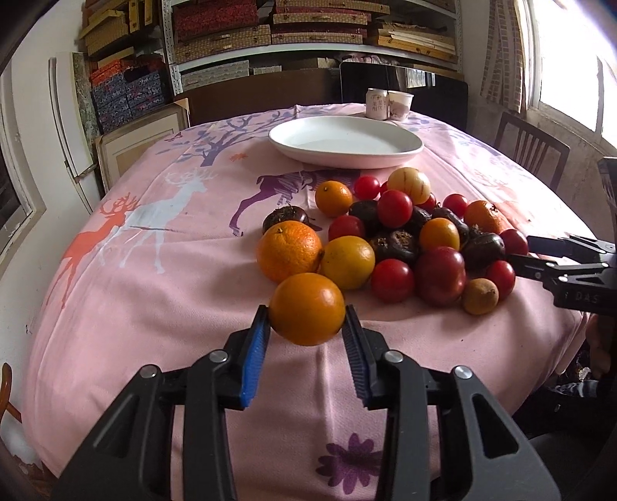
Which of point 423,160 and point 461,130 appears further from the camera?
point 461,130

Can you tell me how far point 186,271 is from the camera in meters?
0.189

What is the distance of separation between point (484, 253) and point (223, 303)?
0.205 m

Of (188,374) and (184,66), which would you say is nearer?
(188,374)

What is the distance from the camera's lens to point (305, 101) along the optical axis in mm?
1143

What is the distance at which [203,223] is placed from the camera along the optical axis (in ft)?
0.797

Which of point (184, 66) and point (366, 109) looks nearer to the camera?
point (366, 109)

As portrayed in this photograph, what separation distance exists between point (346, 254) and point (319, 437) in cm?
11.0

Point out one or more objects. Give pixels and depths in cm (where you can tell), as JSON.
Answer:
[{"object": "yellow fruit", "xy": [409, 184], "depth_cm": 18.8}, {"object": "wooden chair", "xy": [530, 149]}, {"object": "can", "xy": [377, 102], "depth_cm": 52.7}, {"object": "paper cup", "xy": [399, 104], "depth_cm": 52.1}, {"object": "white oval plate", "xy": [347, 142], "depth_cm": 39.3}]

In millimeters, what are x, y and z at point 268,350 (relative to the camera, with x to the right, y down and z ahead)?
(-22, 58, 133)

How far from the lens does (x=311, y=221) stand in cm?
23.5

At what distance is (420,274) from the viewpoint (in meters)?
0.145

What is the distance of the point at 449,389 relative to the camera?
60 millimetres

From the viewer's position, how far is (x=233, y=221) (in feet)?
0.794

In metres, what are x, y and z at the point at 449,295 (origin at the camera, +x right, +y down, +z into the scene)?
(0.094, 0.028, 0.132)

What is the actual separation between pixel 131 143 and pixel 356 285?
4.874ft

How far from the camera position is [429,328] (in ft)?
0.432

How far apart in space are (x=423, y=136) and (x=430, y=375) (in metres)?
0.537
